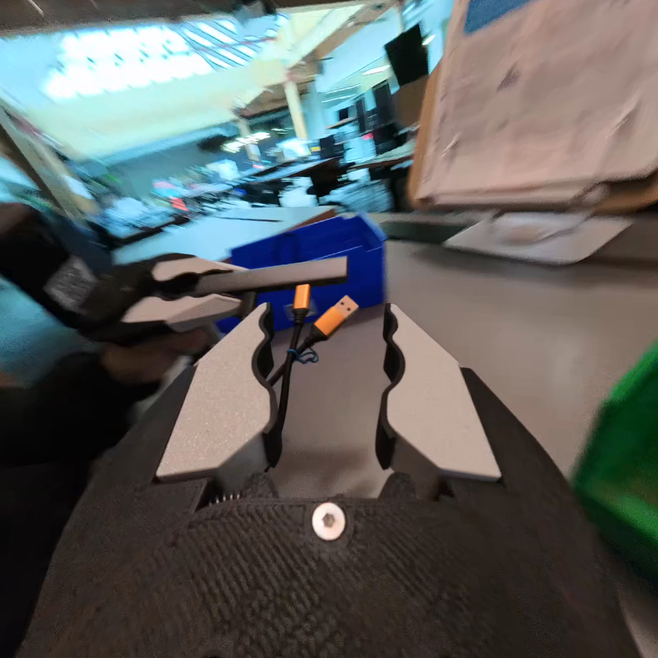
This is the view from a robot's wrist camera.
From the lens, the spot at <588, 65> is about 12 inches away.
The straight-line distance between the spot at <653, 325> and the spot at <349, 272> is 13 inches.
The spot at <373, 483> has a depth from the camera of 9 inches.
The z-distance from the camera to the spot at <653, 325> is 11 inches.
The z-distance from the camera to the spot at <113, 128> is 178 inches.
